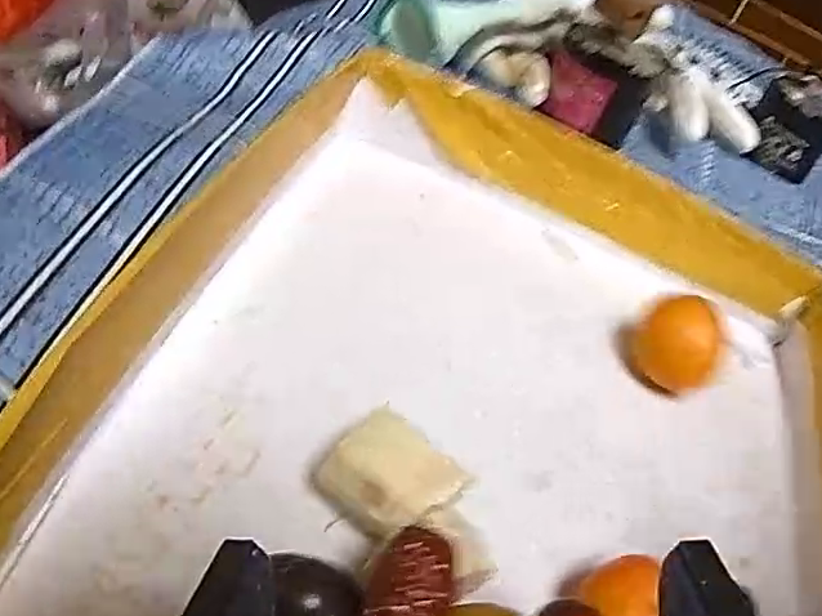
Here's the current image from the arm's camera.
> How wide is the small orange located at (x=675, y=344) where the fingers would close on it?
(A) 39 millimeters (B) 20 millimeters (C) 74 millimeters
(A)
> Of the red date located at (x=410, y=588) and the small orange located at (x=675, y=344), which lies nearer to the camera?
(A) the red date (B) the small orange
(A)
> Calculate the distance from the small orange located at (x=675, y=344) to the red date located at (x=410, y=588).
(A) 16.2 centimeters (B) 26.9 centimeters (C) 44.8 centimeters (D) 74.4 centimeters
(A)
